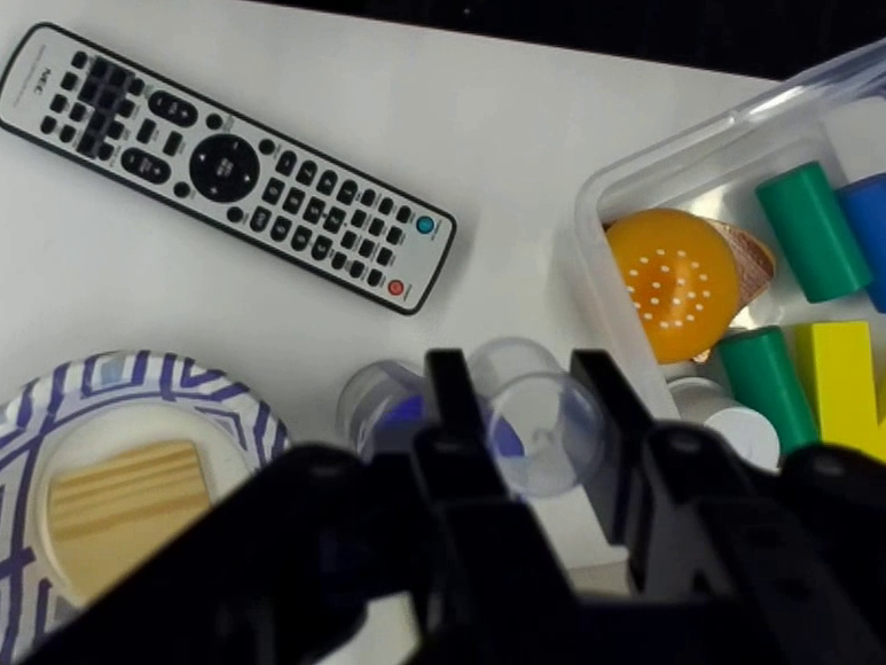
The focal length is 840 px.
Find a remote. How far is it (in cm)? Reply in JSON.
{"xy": [87, 103], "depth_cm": 36.6}
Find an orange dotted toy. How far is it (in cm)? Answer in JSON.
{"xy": [668, 247], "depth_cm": 37.7}
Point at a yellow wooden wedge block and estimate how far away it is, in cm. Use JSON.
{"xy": [831, 344], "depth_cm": 40.7}
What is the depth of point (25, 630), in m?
0.350
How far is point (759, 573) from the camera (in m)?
0.091
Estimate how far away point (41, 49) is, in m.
0.364
